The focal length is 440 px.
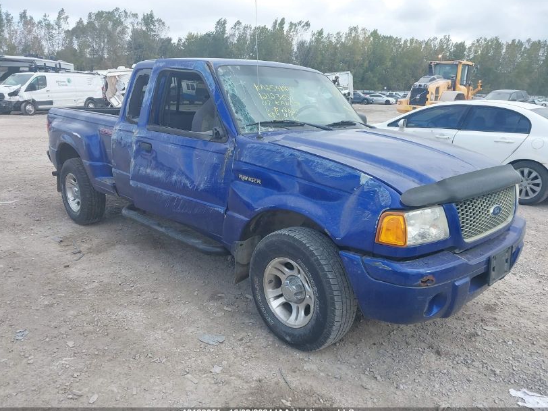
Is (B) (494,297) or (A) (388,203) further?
(B) (494,297)

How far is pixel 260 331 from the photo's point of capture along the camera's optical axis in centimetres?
334

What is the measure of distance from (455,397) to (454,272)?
2.58ft

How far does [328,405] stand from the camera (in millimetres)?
2593

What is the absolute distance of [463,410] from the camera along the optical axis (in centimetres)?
257

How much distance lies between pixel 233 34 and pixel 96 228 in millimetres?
34418

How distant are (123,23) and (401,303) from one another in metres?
84.4

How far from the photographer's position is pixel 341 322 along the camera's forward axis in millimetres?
2774

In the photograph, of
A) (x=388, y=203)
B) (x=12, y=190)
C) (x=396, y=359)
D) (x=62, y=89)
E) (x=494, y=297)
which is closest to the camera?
(x=388, y=203)

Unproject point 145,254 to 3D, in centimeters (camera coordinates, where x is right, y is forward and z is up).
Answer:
(-140, 477, -53)

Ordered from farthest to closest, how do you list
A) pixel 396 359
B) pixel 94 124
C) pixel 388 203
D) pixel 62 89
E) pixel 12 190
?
pixel 62 89
pixel 12 190
pixel 94 124
pixel 396 359
pixel 388 203

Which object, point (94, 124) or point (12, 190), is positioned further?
point (12, 190)

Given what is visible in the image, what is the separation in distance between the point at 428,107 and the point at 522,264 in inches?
147

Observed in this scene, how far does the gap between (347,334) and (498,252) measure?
121 centimetres

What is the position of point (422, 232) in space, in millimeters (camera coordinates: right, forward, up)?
(865, 2562, -156)

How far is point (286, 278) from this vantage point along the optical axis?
10.1 ft

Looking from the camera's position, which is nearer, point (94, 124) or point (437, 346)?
point (437, 346)

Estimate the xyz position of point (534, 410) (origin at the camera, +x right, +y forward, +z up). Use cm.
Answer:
(153, 258, -120)

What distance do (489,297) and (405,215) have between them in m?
1.96

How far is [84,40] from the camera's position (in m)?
74.9

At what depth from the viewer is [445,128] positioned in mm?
7335

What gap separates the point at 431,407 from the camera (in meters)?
2.59

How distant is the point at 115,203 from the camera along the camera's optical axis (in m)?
6.51
